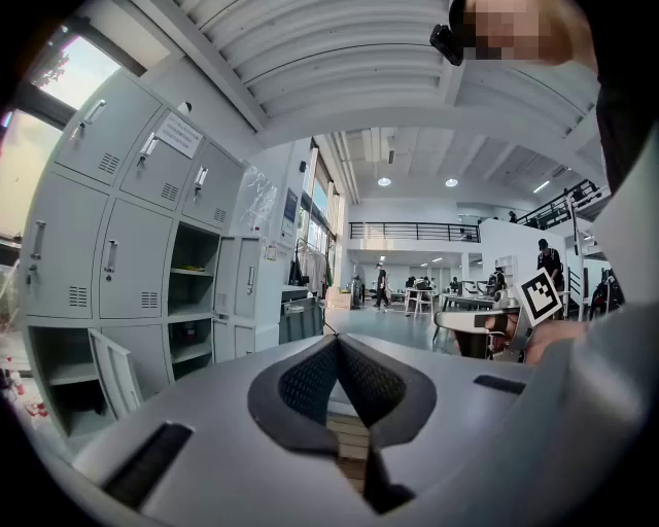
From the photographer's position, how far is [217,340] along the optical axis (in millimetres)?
678

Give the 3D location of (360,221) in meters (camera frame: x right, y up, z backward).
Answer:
(1.255, 1.619, -6.351)

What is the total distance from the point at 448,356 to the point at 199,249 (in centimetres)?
119.7

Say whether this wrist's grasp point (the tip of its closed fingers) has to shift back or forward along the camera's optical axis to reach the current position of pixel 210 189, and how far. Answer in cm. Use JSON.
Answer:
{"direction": "forward", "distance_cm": 53.4}

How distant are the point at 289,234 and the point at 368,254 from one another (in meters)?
4.47

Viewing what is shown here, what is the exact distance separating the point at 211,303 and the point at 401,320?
12.274 feet

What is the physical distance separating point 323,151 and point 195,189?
14.834 feet

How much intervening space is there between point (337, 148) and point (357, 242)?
11.562 ft

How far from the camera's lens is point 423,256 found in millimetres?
5778

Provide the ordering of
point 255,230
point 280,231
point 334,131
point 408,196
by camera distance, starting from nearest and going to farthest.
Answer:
1. point 255,230
2. point 334,131
3. point 280,231
4. point 408,196

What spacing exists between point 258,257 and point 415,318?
4014 mm

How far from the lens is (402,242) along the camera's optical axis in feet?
19.51

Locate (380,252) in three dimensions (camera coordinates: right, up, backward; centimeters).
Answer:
(200.6, 30.6, -612.3)

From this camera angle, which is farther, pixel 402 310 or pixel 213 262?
pixel 402 310

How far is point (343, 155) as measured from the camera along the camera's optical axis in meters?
4.40

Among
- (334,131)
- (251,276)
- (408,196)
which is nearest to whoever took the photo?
(251,276)

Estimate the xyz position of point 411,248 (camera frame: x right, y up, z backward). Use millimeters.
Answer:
(3230, 469, -5828)

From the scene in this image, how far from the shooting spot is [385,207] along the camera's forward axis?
6278mm

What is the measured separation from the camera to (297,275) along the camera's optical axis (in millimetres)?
2262

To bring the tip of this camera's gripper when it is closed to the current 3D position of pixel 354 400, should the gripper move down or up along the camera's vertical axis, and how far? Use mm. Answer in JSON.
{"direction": "down", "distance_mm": 40}

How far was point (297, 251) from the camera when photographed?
244.9 cm

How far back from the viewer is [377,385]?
0.07m

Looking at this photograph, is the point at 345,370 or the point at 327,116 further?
the point at 327,116

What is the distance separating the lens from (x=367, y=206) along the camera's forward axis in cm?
643.6

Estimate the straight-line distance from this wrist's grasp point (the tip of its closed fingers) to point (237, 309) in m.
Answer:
0.79

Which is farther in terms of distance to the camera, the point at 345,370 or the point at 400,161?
the point at 400,161

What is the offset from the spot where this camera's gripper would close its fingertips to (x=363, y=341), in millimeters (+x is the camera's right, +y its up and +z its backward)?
(13, 1, 18)
